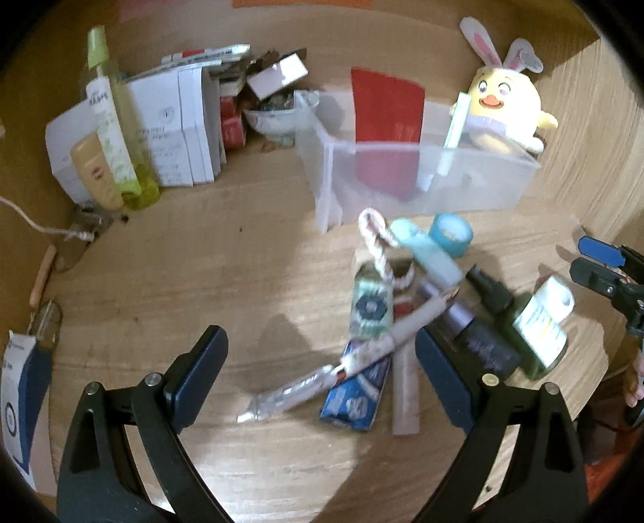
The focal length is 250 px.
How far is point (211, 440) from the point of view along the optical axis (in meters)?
0.10

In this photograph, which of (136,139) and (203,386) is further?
(136,139)

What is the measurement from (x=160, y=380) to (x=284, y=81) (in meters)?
0.32

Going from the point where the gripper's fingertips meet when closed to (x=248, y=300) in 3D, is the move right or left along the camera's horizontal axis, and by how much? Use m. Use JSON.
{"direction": "left", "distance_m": 0.049}

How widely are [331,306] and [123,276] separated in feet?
0.59

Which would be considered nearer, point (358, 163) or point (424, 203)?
point (358, 163)

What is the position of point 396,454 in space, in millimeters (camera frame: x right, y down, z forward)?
(40, 105, 99)

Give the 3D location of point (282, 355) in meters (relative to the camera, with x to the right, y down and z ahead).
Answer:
(-0.023, 0.056, 0.136)

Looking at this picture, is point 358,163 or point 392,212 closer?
point 358,163

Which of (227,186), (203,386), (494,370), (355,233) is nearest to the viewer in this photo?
(203,386)

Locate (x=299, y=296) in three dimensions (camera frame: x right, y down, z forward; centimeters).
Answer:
(-1.5, 2.4, 16.3)

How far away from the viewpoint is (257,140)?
0.31m

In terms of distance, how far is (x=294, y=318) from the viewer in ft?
0.50

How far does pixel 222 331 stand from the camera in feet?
0.33

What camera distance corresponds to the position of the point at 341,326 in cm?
15.0

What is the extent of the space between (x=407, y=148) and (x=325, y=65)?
0.27 m

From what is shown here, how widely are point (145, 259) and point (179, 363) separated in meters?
0.15

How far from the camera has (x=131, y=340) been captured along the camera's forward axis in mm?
131

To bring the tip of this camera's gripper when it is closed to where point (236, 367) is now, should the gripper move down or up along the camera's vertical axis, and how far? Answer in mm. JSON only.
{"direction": "down", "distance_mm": 28}

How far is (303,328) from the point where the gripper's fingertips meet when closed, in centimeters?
2.2

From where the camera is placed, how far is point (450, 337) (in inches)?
5.18

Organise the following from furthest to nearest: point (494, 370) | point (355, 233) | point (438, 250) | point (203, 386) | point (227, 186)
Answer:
point (227, 186)
point (355, 233)
point (438, 250)
point (494, 370)
point (203, 386)

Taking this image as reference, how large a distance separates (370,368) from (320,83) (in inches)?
15.42

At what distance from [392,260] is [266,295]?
0.286 feet

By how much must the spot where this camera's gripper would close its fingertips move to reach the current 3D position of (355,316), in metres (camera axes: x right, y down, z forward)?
(0.020, -0.002, 0.011)

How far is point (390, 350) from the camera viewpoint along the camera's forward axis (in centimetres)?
11.9

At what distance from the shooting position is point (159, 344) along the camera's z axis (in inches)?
5.23
